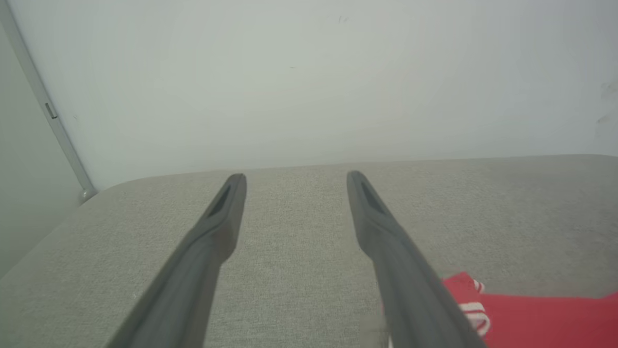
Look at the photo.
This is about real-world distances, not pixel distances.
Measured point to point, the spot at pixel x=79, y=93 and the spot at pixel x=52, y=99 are 7 cm apart.
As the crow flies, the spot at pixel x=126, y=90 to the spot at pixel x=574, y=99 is 109 cm.
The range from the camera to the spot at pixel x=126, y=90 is 55 cm.
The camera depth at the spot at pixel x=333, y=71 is 55 cm.
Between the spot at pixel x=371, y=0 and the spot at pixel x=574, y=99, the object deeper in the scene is the spot at pixel x=574, y=99.
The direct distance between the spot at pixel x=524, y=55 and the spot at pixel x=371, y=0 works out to 38 cm.
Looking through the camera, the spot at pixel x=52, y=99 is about 55 cm away.
